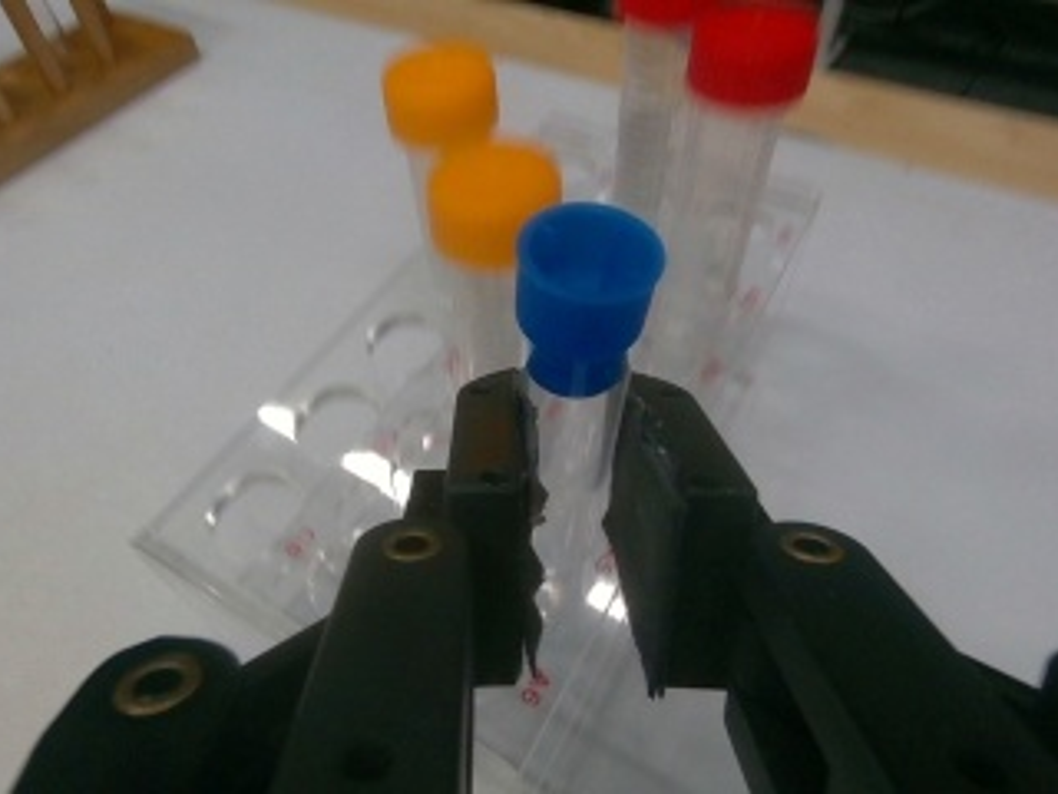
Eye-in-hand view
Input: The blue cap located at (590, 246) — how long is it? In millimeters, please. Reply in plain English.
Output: Lengthwise, the blue cap located at (590, 246) comes in at around 19 millimeters.
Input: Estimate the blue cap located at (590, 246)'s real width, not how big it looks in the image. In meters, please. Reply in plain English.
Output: Measured across, the blue cap located at (590, 246) comes to 0.012 meters.
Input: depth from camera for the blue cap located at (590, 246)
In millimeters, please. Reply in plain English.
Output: The range from the camera to the blue cap located at (590, 246) is 65 millimeters.
